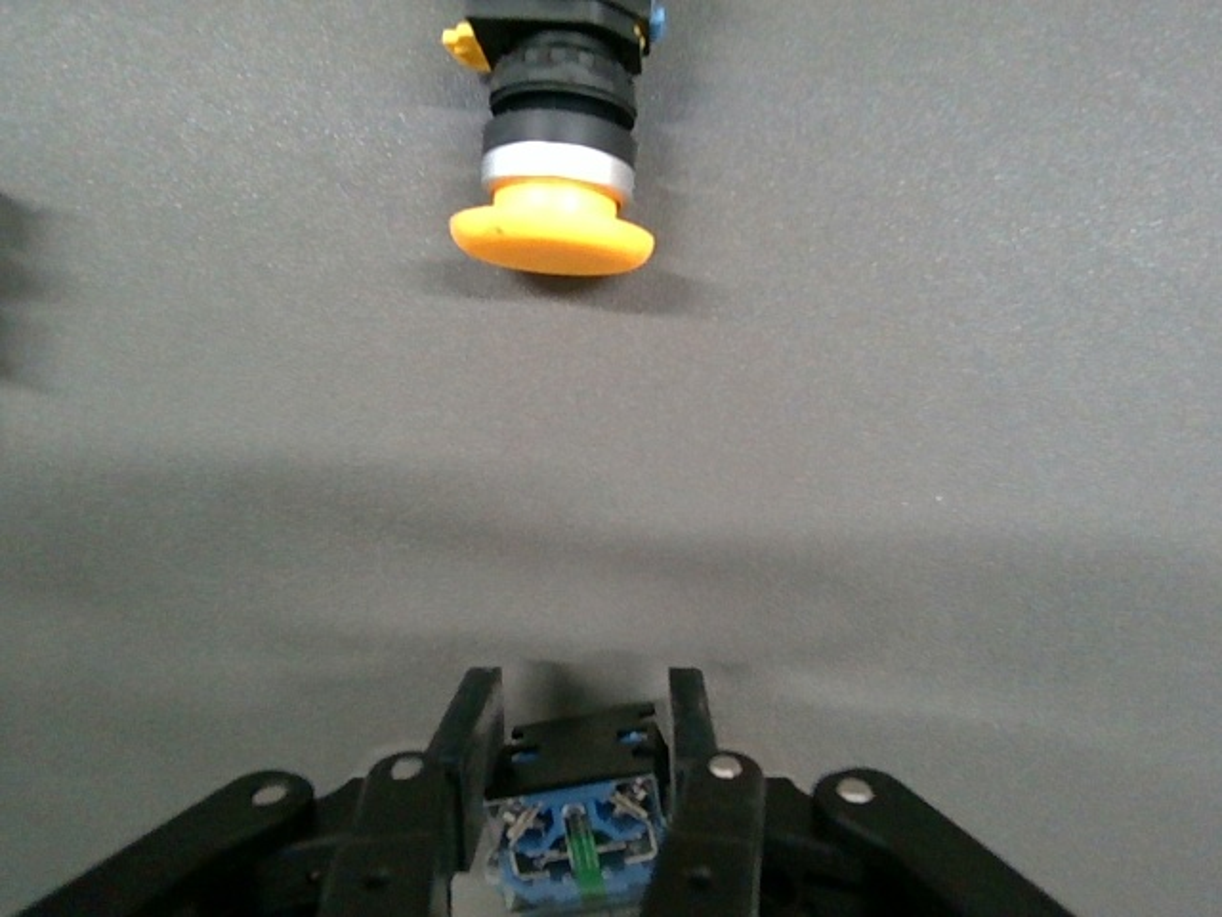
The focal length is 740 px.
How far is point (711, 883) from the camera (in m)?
0.084
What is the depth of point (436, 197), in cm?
16.0
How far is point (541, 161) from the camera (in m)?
0.131
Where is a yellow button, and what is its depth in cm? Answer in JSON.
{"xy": [562, 228], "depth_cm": 13.2}
